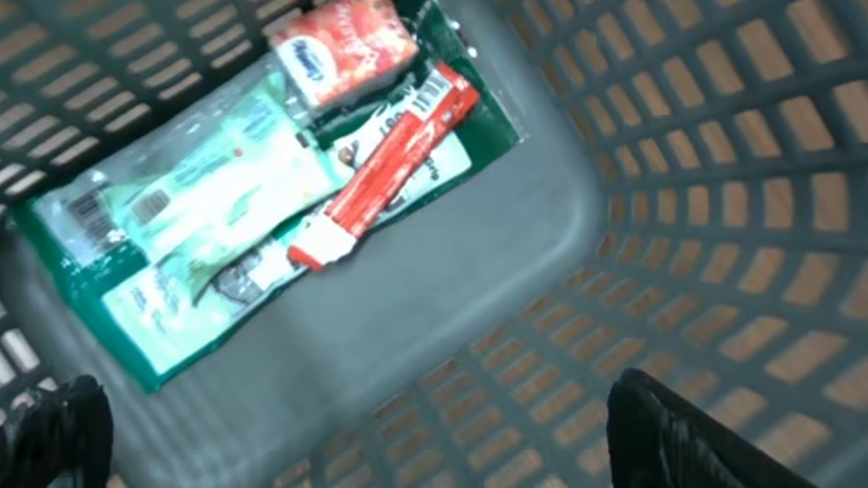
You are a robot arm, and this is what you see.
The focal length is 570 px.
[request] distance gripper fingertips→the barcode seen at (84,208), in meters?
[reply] 0.303
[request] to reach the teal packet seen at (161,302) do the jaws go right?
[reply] No.
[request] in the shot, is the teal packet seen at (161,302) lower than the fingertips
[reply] No.
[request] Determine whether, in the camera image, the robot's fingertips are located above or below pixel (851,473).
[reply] Above.
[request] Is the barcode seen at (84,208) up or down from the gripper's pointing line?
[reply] down
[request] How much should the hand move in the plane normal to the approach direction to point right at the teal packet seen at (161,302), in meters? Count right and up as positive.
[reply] [-0.131, -0.133]
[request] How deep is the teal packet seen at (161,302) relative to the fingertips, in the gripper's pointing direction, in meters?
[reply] 0.214
